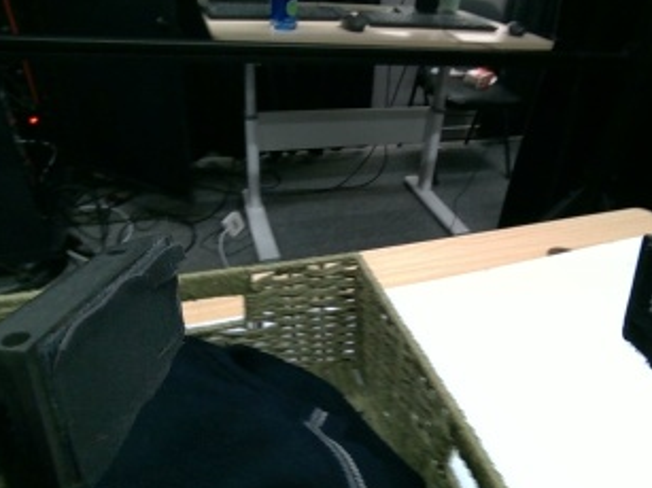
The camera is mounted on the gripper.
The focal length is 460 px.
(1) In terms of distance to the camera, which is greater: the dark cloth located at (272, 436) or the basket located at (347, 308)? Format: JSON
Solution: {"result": "basket"}
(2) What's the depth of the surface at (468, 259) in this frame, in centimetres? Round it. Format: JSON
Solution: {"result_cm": 55}
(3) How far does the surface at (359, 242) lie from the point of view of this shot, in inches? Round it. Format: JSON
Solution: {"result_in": 66}
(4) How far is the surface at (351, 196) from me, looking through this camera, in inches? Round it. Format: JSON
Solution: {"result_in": 78}
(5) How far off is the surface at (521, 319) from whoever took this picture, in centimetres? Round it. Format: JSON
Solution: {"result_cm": 46}
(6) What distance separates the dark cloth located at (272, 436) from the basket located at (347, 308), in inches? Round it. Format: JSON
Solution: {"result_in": 6}
